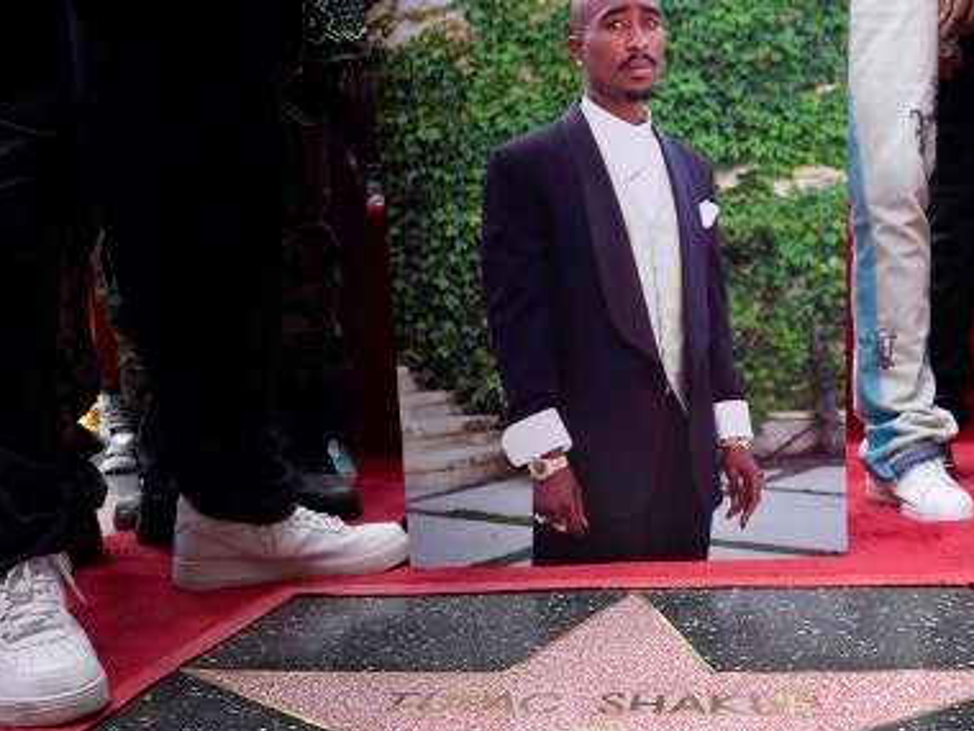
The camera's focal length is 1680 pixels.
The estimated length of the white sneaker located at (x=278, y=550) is 1 foot.
